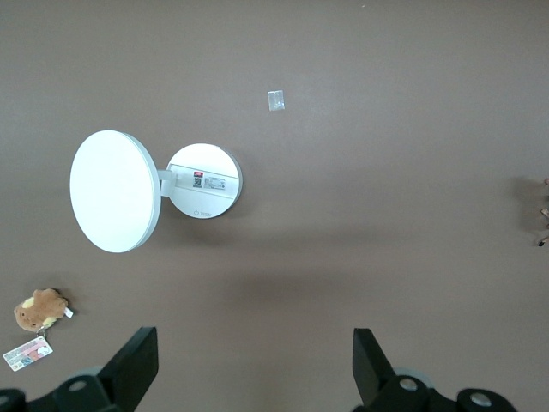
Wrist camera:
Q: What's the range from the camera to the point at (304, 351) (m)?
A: 0.585m.
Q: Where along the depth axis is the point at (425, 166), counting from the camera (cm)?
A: 53.3cm.
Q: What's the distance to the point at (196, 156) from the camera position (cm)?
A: 51.3cm.
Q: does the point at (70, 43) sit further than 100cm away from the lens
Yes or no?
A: No.
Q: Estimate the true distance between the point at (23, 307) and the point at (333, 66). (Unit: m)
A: 0.652m.
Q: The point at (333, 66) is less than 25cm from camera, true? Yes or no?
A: No.
